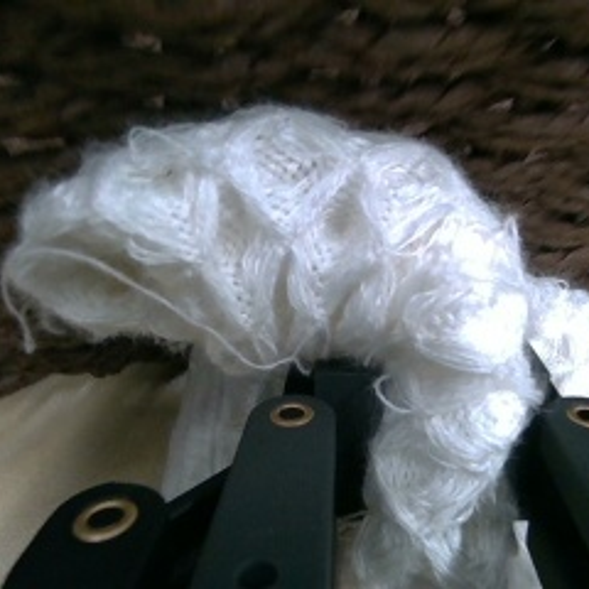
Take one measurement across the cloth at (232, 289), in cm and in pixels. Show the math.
True size ≈ 7.0 cm
Endpoints: (30, 195), (523, 426)
Size in the image = √((523 - 30)² + (426 - 195)²) = 544 px
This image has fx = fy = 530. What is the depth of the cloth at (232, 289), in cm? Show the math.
Distance = focal length × true size / size in the image = 530 × 7.0 / 544 = 6.8 cm
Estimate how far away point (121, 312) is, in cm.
7.1
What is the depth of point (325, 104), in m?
0.066
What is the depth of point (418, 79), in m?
0.063
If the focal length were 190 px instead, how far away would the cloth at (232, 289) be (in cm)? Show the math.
Distance = focal length × true size / size in the image = 190 × 7.0 / 544 = 2.4 cm
